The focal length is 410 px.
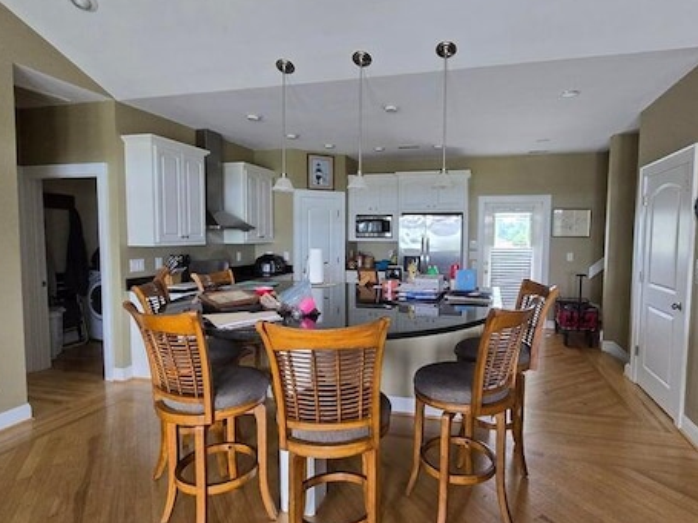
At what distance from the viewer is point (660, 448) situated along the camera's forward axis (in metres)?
2.57

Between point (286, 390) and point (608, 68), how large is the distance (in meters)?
3.00

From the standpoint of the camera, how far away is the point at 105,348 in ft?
13.2

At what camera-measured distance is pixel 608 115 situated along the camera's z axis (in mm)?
3820

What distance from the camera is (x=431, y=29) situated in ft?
8.55

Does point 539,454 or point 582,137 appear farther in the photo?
point 582,137

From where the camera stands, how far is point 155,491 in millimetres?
2287

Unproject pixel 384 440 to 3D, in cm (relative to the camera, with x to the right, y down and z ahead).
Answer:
(25, 122, 277)

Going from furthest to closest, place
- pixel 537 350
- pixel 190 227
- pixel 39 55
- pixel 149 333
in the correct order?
pixel 190 227 → pixel 39 55 → pixel 537 350 → pixel 149 333

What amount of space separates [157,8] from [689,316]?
4253mm

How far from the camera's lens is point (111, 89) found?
12.3ft

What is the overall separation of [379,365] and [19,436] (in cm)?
295

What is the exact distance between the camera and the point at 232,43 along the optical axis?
3.00m

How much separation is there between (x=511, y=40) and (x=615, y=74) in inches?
36.2

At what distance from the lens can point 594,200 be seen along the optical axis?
5.50 meters

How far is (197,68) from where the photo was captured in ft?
10.9

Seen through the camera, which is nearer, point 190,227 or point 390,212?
point 190,227

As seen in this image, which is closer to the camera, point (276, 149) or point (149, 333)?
point (149, 333)

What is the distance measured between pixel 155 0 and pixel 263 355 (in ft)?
8.85

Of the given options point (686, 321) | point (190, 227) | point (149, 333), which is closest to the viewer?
point (149, 333)

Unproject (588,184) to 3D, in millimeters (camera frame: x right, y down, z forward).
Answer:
(3373, -1078, 5518)

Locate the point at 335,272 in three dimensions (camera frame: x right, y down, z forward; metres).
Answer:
(-0.19, 0.16, 6.22)

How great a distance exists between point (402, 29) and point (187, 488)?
2853mm
